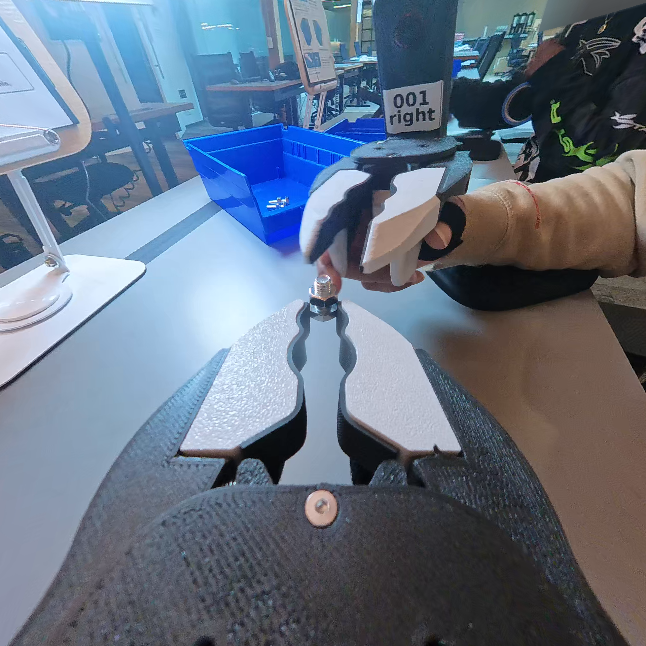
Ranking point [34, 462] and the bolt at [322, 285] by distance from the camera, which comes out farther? Point [34, 462].
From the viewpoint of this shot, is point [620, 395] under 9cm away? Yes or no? No.
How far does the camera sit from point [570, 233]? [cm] Approximately 27.4cm.
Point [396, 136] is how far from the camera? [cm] Approximately 21.0cm.
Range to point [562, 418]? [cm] Approximately 20.7cm.
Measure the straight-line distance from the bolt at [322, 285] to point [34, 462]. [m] Approximately 0.256m.
